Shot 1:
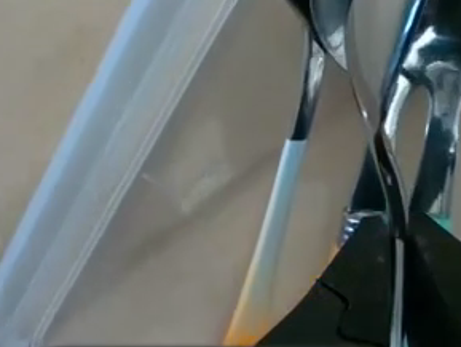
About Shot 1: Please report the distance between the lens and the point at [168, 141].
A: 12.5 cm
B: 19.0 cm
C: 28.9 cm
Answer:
A: 12.5 cm
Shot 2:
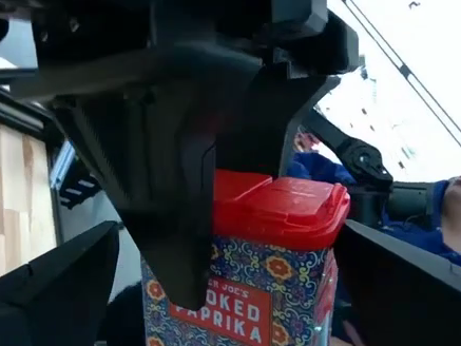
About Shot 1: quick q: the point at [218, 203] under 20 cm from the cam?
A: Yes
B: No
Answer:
A: Yes
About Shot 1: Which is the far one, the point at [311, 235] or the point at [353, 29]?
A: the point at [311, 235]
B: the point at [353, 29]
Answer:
A: the point at [311, 235]
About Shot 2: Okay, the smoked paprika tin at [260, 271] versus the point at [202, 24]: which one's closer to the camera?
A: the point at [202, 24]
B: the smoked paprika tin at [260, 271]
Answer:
A: the point at [202, 24]
